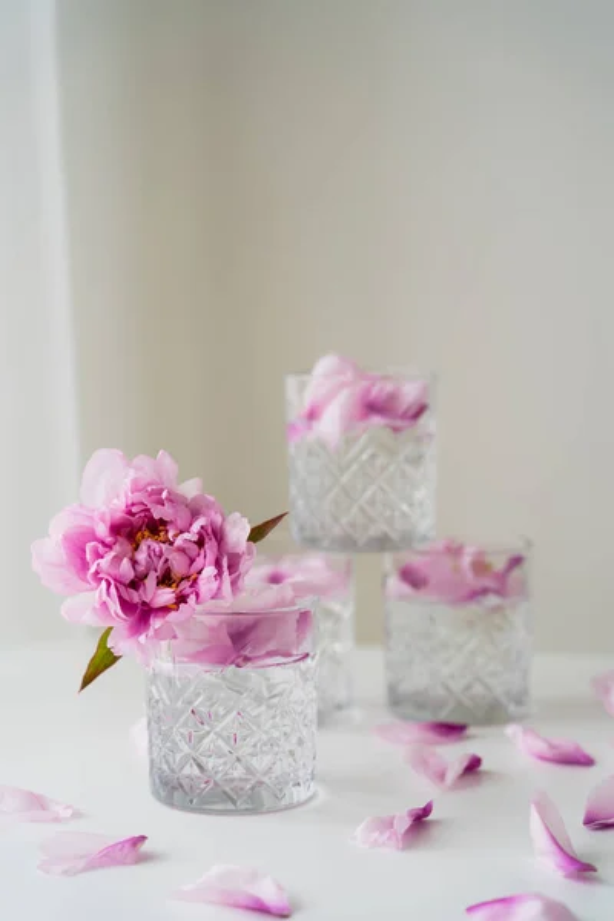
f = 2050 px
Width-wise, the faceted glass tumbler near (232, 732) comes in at 3.2 inches.
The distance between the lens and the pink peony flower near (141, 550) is 37.4 inches.
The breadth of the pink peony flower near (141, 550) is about 4.1 inches.
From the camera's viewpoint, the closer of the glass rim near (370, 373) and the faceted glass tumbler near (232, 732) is the faceted glass tumbler.
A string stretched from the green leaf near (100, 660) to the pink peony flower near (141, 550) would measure 2.8 inches.
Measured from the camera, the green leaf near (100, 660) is 38.9 inches away.
